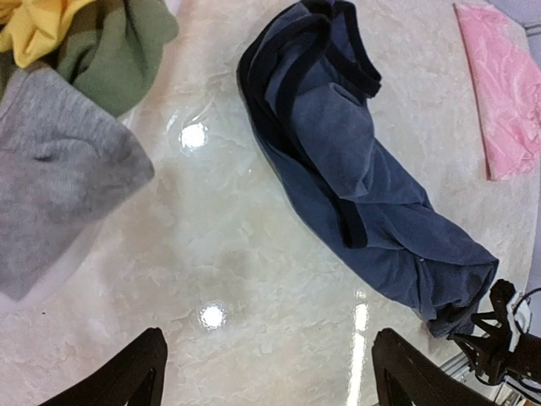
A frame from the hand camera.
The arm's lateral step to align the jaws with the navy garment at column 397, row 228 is 13.7 centimeters right.
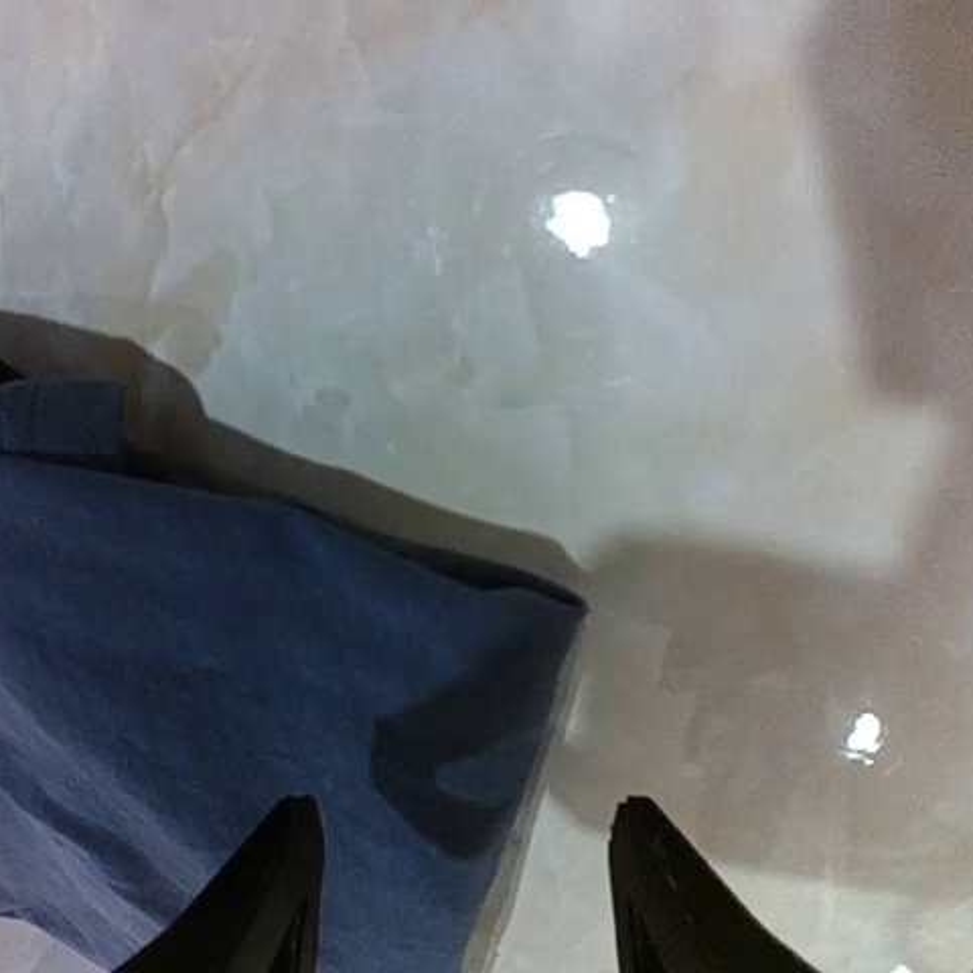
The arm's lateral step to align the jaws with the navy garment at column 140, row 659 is 5.7 centimeters left.
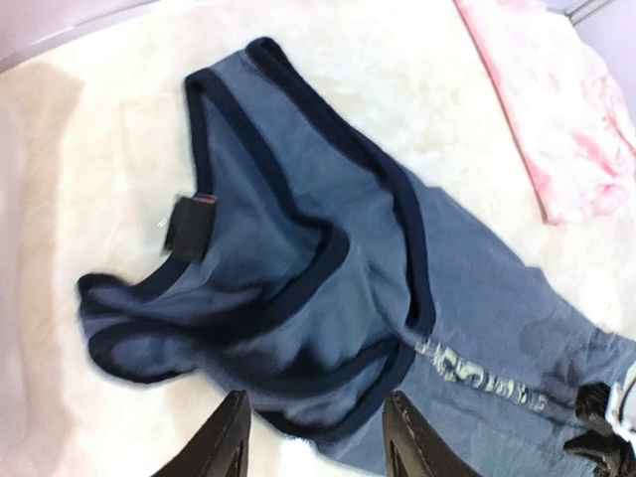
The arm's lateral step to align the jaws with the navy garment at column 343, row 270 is 1.8 centimeters right.
